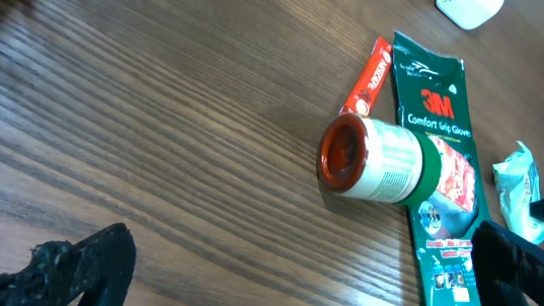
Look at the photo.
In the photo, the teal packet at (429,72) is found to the right of the gripper.
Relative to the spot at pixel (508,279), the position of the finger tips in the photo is higher.
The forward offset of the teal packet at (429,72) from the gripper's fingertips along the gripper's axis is 314 mm.
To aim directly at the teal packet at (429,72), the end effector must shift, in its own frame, down.
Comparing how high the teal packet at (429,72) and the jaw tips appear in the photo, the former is higher.
